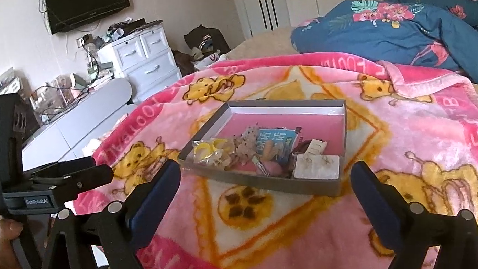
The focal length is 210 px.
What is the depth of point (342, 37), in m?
0.639
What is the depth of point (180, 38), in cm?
218.1
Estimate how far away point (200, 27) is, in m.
2.314
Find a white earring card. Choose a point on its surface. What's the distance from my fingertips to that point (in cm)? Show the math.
Where the fingertips would meet: pixel (267, 162), depth: about 12.9 cm
White earring card: pixel (317, 166), depth: about 28.8 cm
Ahead = object depth - fingertip depth = 28.8 - 12.9 = 15.9 cm
Right of the fingertips: about 7.3 cm
Down from the fingertips: about 5.2 cm
Straight-line distance = sqrt(ahead^2 + right^2 + down^2) = sqrt(15.9^2 + 7.3^2 + 5.2^2) = 18.3 cm
